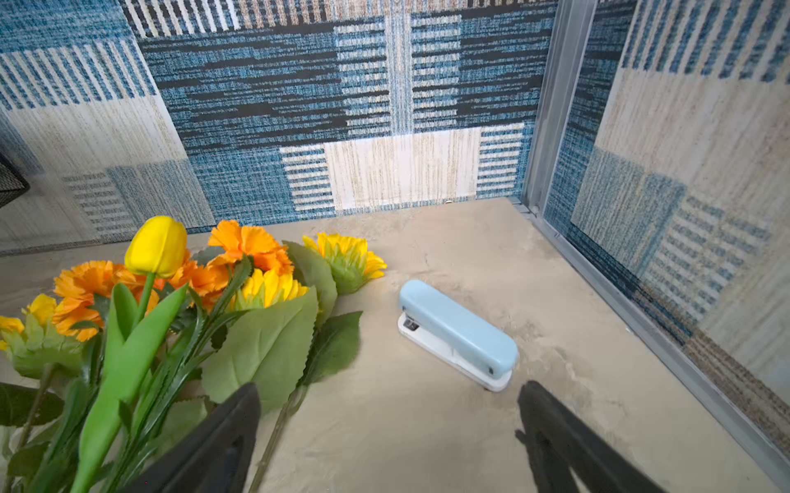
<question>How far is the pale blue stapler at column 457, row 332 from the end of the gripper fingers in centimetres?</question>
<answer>Right now, the pale blue stapler at column 457, row 332 is 14.0 cm from the gripper tips.</answer>
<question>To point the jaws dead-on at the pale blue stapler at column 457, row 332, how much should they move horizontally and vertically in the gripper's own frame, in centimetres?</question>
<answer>The alignment correction needed for the pale blue stapler at column 457, row 332 in the gripper frame is 5.3 cm to the right and 7.2 cm down.</answer>
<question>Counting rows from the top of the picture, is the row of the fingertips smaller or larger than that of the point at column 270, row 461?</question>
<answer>The row number is smaller for the fingertips.</answer>
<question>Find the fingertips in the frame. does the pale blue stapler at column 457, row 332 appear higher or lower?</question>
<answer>In the frame, the pale blue stapler at column 457, row 332 appears higher than the fingertips.</answer>
